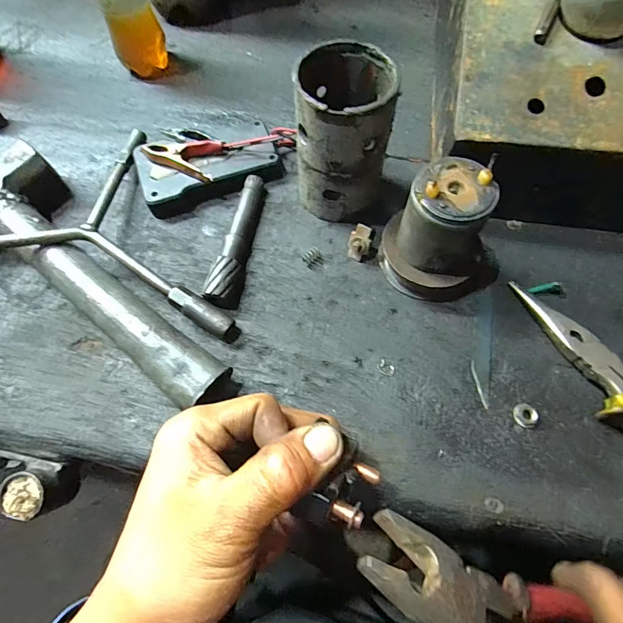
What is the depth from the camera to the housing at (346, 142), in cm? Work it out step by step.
Edge pixels: (345, 39), (345, 221)
True size across the view: about 13.6 cm
Apparent size = 221 - 39 = 182 px
Focal length: about 390 px
Distance from the camera = focal length * true size / apparent size = 390 * 13.6 / 182 = 29.1 cm
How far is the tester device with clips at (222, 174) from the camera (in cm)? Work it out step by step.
Edge pixels: (135, 166), (295, 147)
True size across the view: about 14.1 cm
Apparent size = sqrt((295 - 135)^2 + (166 - 147)^2) = 161 px
Distance from the camera = focal length * true size / apparent size = 390 * 14.1 / 161 = 34.2 cm
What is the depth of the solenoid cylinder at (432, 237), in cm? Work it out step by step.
Edge pixels: (442, 157), (442, 302)
True size across the view: about 10.0 cm
Apparent size = 302 - 157 = 145 px
Distance from the camera = focal length * true size / apparent size = 390 * 10.0 / 145 = 26.9 cm
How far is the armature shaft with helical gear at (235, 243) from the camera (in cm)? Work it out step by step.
Edge pixels: (260, 177), (217, 306)
True size across the view: about 10.9 cm
Apparent size = sqrt((260 - 217)^2 + (306 - 177)^2) = 136 px
Distance from the camera = focal length * true size / apparent size = 390 * 10.9 / 136 = 31.3 cm
